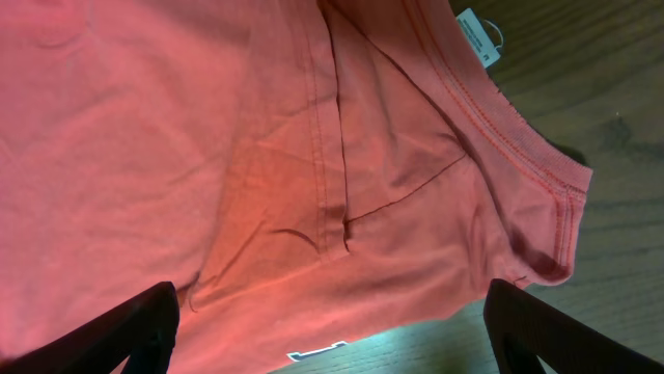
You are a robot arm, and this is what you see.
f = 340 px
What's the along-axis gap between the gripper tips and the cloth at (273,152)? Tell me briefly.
About 13.5 cm.
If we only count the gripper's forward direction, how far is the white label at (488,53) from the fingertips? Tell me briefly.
Roughly 12.6 cm.
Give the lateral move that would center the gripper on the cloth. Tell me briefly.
Maybe 3.7 cm left.
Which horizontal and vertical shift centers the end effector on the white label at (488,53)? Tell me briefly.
That's 8.7 cm right and 6.1 cm up.
